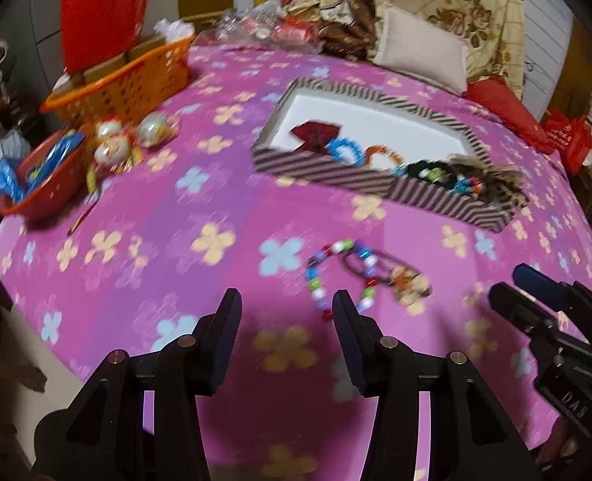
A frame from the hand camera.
**Can you tell how far the point at [285, 423] is from the camera? Use cm.**
13

**What depth would a depth sensor at the camera report for the point at [132, 282]? Use cm.**
18

**Pick the farther one: the point at [230, 203] or the point at [189, 110].**
point at [189, 110]

